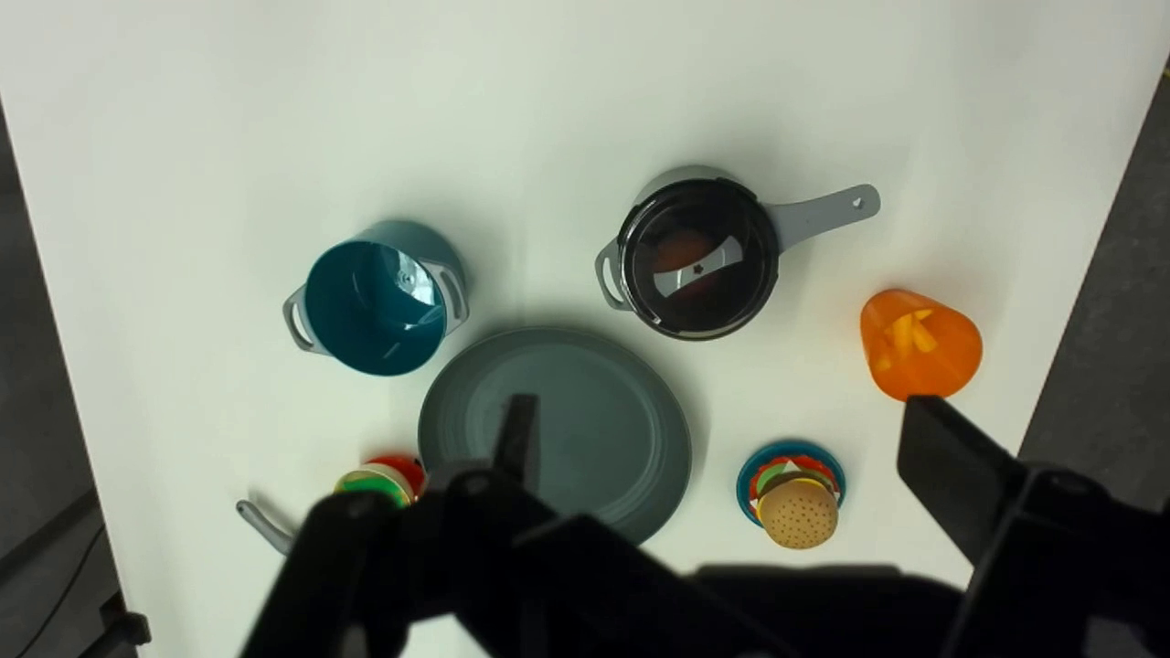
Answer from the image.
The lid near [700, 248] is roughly 0.109 meters across.
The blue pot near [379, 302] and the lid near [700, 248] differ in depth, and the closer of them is the lid.
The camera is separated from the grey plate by 0.634 meters.
